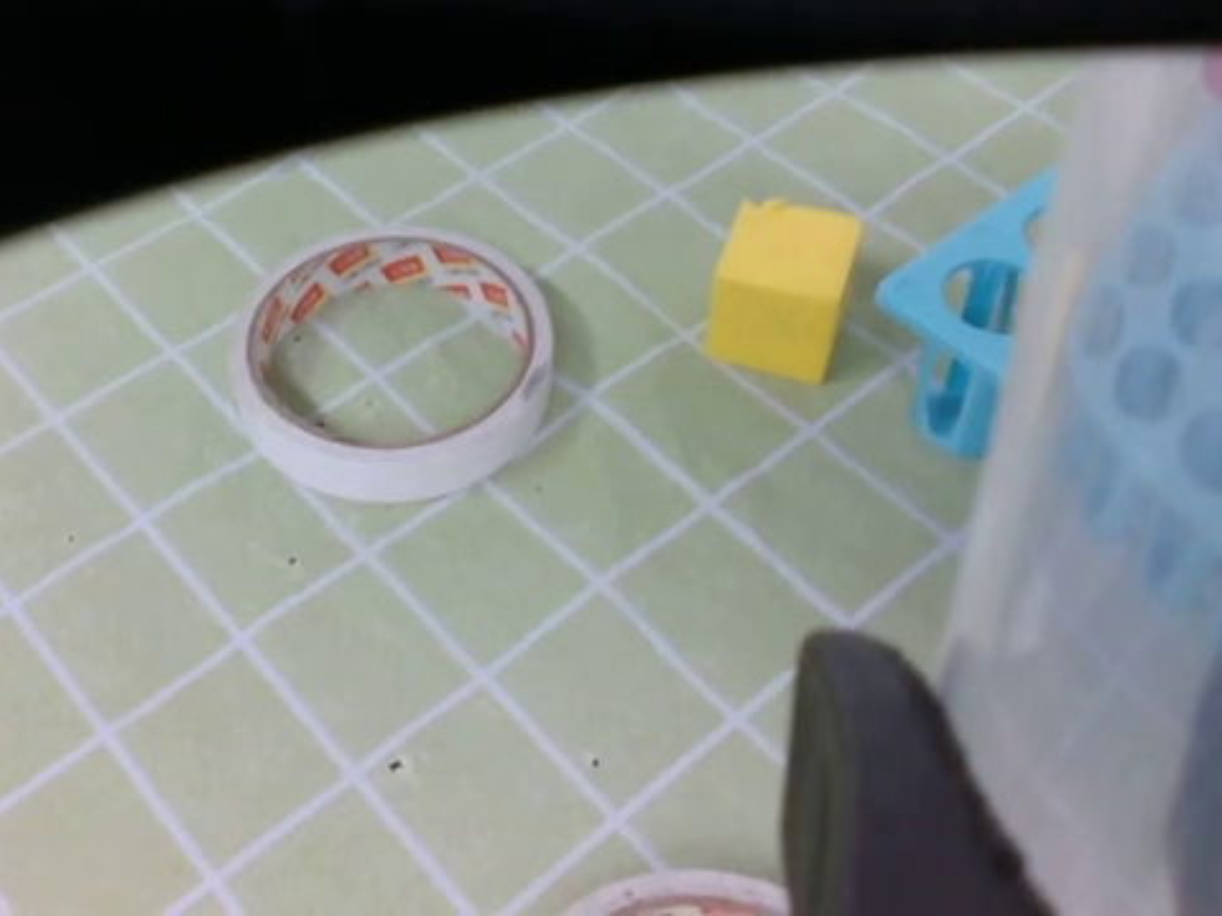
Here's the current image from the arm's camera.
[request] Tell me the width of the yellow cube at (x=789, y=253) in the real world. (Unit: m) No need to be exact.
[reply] 0.04 metres
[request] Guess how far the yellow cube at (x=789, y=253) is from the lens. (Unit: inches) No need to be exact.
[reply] The depth is 18 inches.
